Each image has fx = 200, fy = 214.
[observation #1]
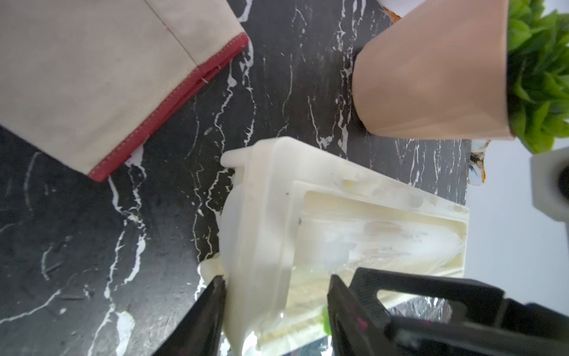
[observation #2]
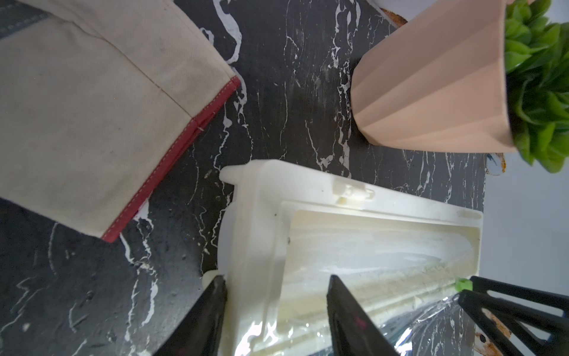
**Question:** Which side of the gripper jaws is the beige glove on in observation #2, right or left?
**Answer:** left

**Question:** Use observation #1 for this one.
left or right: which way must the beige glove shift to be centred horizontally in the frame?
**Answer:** right

